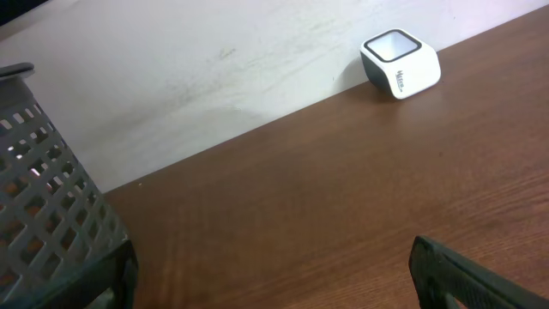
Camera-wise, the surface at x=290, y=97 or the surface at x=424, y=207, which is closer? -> the surface at x=424, y=207
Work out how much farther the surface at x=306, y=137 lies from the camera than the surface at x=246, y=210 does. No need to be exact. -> 4 inches
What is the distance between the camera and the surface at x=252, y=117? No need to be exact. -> 25 inches
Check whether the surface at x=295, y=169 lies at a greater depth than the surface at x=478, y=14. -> no
